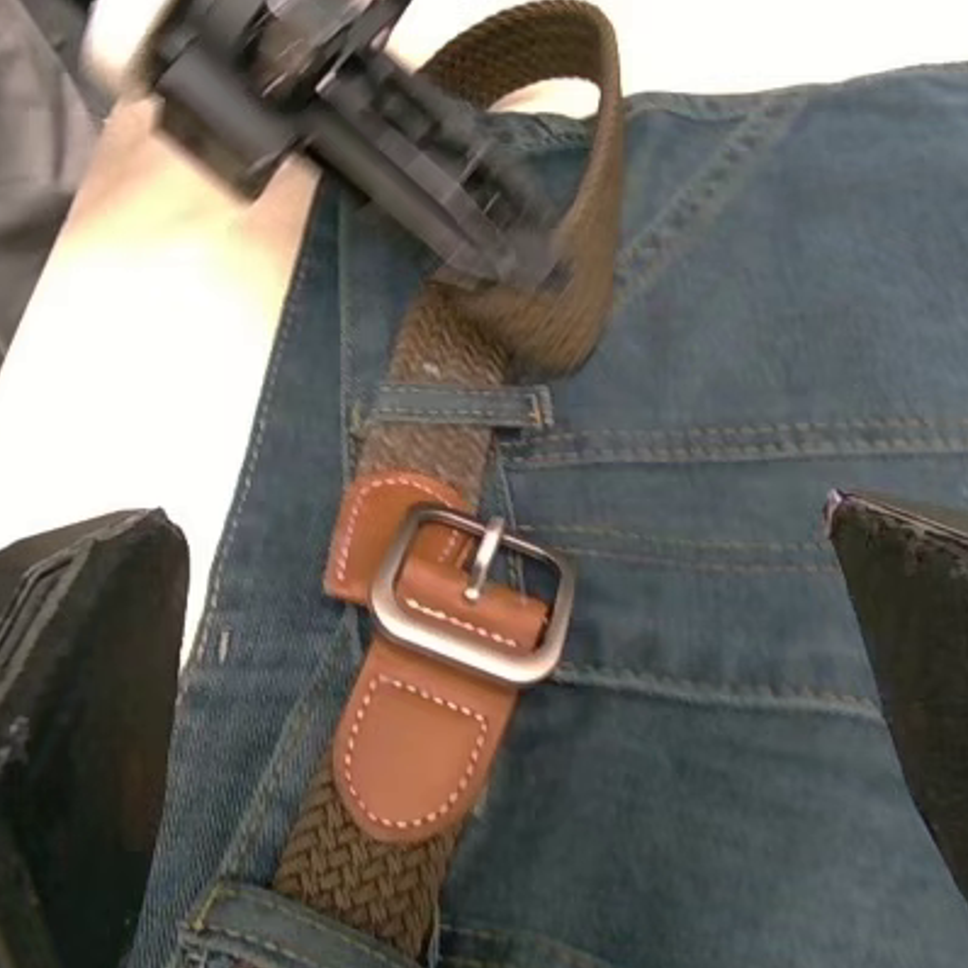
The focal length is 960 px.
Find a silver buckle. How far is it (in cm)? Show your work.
Position in the image: (404, 628)
Edge pixels: (385, 557), (567, 625)
Size in pixels = sqrt((567 - 385)^2 + (625 - 557)^2) = 194 px
Real size: about 3.9 cm
Depth = focal length * real size / size in pixels = 960 * 3.9 / 194 = 19.3 cm
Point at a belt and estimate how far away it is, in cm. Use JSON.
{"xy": [460, 640], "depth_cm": 18.5}
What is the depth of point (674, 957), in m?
0.171
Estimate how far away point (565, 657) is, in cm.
20.5
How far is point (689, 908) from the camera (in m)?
0.176
